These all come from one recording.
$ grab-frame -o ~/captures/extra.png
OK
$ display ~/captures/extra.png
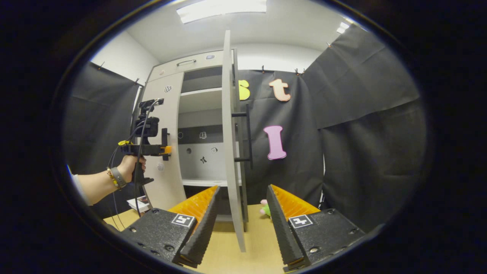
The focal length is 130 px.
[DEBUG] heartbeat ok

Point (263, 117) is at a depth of 39.5 inches.
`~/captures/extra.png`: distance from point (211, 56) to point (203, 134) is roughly 22.1 inches
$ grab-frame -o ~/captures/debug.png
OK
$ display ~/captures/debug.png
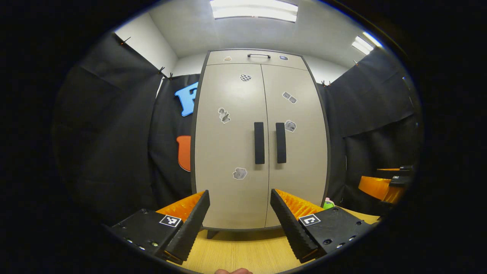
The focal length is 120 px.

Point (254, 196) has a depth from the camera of 14.1 inches.
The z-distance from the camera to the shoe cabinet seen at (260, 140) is 13.9 inches.
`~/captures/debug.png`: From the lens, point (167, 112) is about 31.2 inches away.
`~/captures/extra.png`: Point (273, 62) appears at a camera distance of 43.4 inches.
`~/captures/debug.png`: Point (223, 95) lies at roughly 15.9 inches from the camera.
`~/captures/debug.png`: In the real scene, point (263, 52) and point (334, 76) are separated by 80.5 inches, point to point.
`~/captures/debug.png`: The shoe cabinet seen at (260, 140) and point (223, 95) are 8.9 inches apart.
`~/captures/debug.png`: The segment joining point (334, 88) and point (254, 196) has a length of 55.1 inches.
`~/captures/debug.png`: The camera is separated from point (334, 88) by 37.0 inches.
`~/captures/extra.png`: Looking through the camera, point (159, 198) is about 17.1 inches away.
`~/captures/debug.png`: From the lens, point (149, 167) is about 26.2 inches away.
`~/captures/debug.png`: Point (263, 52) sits 18.1 inches from the camera.
